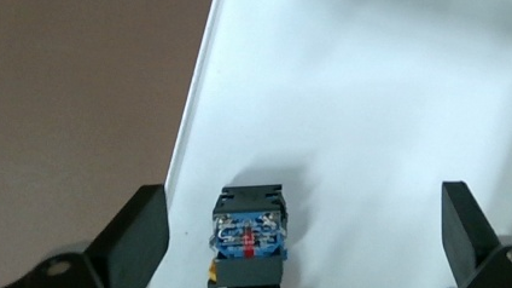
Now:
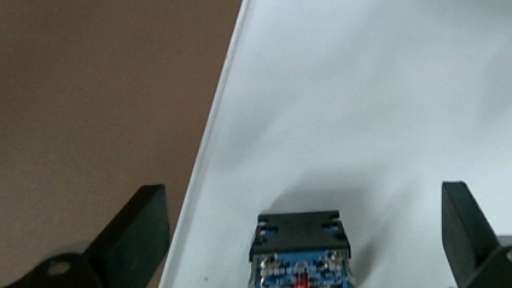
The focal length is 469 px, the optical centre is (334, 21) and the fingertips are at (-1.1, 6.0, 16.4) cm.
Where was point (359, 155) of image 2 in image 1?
[296, 143]
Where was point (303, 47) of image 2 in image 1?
[252, 65]
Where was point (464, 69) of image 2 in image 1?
[376, 82]
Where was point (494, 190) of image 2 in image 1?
[401, 171]
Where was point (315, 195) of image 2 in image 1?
[264, 172]
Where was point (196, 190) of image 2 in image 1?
[176, 169]
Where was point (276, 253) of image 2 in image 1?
[229, 213]
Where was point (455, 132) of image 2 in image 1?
[370, 128]
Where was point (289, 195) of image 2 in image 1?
[245, 172]
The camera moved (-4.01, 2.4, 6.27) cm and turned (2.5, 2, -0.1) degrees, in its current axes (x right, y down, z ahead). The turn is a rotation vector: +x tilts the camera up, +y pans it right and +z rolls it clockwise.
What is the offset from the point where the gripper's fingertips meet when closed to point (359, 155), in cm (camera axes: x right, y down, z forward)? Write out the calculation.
Same point in image 1: (296, 143)
Lens distortion: small
Corrected for the turn = (296, 143) rotated by (-2.5, -2, 0.1) degrees = (279, 166)
Shift in x = 279 - 359 = -80 px
Pixels from centre = 279 - 334 = -55 px
Depth = (focal length * move right - pixels from centre * move ahead) / shift = (469 * (-4.01) - (-55) * 6.27) / (-80) = (-1880.69 - (-344.85)) / (-80) = -1535.84 / (-80) = 19.2 cm
Right of the camera = (x - centre x) * depth / focal length = (359 - 334) * 19.2 / 469 = 1.0 cm
Down from the camera = (y - centre y) * depth / focal length = (155 - 21) * 19.2 / 469 = 5.5 cm
From the fingertips = (right, down, depth) - fingertips = (1.0, 5.5, 19.2) - (-1.1, 6.0, 16.4) = (2.1, -0.5, 2.8) cm
Between the fingers? no
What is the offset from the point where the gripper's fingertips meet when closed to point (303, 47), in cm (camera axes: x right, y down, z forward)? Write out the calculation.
Same point in image 1: (252, 65)
Lens distortion: small
Corrected for the turn = (252, 65) rotated by (-2.5, -2, 0.1) degrees = (234, 86)
Shift in x = 234 - 303 = -69 px
Pixels from centre = 234 - 334 = -100 px
Depth = (focal length * move right - pixels from centre * move ahead) / shift = (469 * (-4.01) - (-100) * 6.27) / (-69) = (-1880.69 - (-627)) / (-69) = -1253.69 / (-69) = 18.2 cm
Right of the camera = (x - centre x) * depth / focal length = (303 - 334) * 18.2 / 469 = -1.2 cm
Down from the camera = (y - centre y) * depth / focal length = (47 - 21) * 18.2 / 469 = 1.0 cm
From the fingertips = (right, down, depth) - fingertips = (-1.2, 1.0, 18.2) - (-1.1, 6.0, 16.4) = (-0.1, -5.0, 1.8) cm
Between the fingers? no
